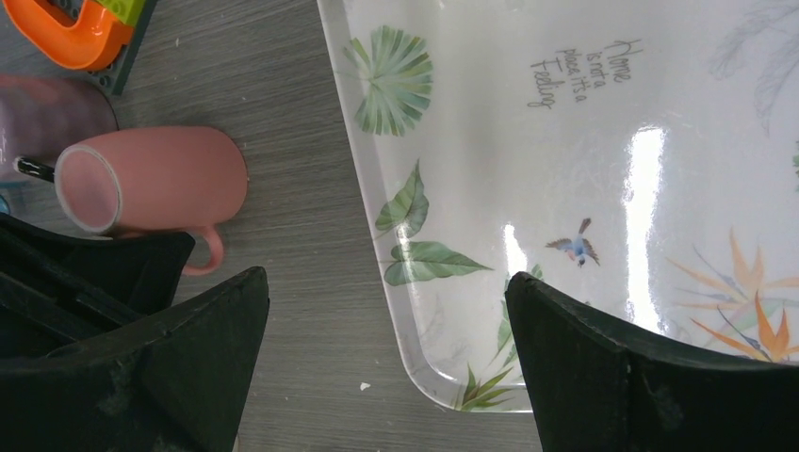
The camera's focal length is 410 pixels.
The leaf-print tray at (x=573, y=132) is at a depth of 24.3 centimeters.
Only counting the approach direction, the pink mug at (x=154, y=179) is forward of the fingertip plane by 11.0 centimeters.
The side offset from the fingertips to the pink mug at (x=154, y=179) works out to 15.0 centimeters left.
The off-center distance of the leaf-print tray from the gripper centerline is 11.1 centimeters right.
